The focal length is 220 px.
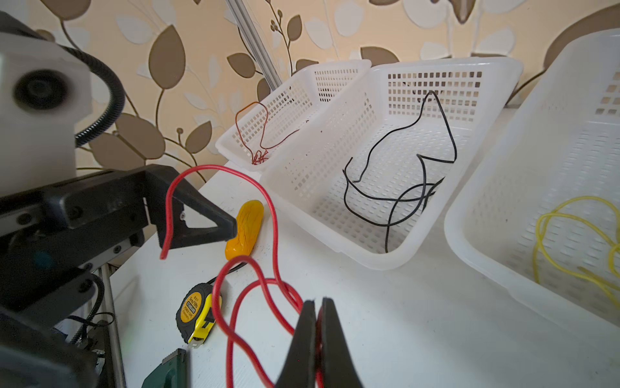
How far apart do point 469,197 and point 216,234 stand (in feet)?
0.74

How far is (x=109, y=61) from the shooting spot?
0.51 m

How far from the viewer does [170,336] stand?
1.200 ft

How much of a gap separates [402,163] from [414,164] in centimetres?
2.0

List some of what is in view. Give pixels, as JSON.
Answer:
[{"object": "red cable", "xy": [273, 218]}]

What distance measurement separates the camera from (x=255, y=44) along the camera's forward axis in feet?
2.34

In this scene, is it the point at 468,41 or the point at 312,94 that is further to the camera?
the point at 312,94

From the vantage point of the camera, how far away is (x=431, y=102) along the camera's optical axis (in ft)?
1.33

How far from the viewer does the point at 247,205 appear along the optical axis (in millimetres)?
436

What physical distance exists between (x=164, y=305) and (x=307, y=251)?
0.991ft

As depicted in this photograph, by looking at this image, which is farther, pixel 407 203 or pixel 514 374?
pixel 407 203

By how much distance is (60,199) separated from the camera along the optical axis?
122 mm

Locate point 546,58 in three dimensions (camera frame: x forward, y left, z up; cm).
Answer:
(34.2, -36.0, 19.2)

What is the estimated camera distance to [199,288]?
35.7 cm

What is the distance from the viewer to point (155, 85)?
578mm

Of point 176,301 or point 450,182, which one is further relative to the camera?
point 176,301

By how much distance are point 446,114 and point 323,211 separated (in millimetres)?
278

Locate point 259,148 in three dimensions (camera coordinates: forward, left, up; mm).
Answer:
(604, 161, 102)
